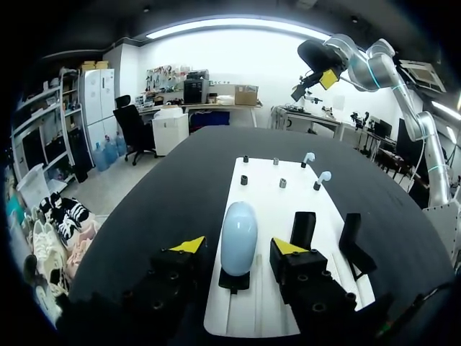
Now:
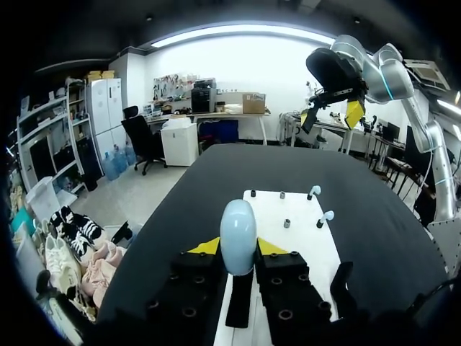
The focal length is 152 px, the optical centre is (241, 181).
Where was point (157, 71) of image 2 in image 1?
[151, 62]
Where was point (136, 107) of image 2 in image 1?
[128, 97]
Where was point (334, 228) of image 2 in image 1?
[332, 192]
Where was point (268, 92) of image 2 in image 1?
[260, 85]
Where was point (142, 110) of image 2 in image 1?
[135, 101]
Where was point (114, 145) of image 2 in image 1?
[106, 135]
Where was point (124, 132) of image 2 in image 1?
[116, 123]
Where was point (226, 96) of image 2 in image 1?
[218, 87]
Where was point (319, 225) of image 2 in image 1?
[316, 188]
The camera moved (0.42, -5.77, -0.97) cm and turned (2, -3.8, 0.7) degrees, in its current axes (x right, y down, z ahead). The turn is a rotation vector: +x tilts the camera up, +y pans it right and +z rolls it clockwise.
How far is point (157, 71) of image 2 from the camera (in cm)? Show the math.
Same point in image 1: (151, 62)
Lens distortion: too large to triangulate
Estimated depth ~ 243.8 cm
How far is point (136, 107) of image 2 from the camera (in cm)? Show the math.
Same point in image 1: (128, 97)
Lens distortion: too large to triangulate
Estimated depth ~ 151.9 cm
